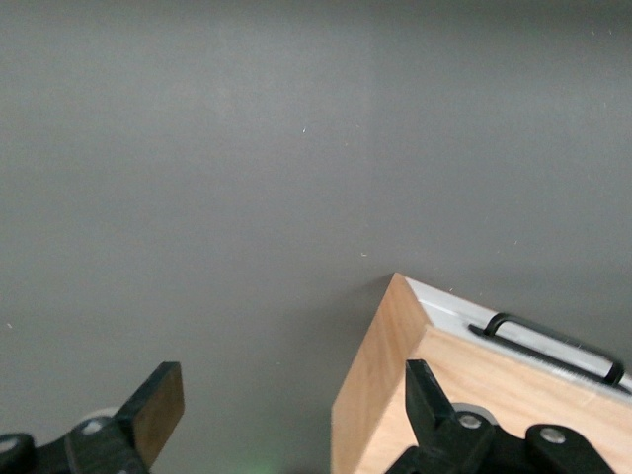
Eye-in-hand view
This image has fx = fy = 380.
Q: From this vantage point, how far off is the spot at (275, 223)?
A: about 58.6 centimeters
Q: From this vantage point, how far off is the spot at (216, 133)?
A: about 56.3 centimeters
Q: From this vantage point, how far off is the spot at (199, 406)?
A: about 65.4 centimeters
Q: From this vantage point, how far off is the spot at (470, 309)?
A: about 54.5 centimeters
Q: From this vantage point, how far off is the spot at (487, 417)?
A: about 11.4 centimeters
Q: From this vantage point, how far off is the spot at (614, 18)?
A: about 51.4 centimeters
